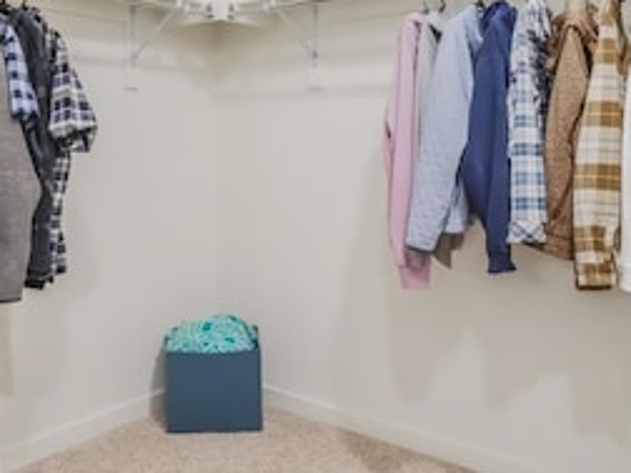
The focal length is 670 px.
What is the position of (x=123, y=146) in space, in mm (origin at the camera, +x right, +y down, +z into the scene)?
(-757, -361, 2549)

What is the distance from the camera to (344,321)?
8.89 ft

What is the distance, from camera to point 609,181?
1.83 metres

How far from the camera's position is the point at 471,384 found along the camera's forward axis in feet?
8.00

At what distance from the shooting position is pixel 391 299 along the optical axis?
8.45 feet

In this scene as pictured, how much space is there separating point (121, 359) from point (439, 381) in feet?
3.92

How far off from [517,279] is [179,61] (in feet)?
5.10

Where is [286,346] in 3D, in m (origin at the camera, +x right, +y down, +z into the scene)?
(-0.13, 0.43, 2.88)

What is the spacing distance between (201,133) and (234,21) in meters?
0.51

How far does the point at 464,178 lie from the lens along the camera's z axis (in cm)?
202

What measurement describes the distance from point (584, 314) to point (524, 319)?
0.18 metres

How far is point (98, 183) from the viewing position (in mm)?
2484

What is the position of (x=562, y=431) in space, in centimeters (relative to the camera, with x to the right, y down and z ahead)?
(75, 58, 228)

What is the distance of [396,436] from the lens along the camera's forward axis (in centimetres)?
262

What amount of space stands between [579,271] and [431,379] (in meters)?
0.83

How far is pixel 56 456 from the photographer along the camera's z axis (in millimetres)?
2422

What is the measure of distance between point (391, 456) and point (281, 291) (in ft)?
2.45

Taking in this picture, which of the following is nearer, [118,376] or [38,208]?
[38,208]

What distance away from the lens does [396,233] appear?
2.14 m

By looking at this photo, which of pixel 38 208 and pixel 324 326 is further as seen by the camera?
pixel 324 326
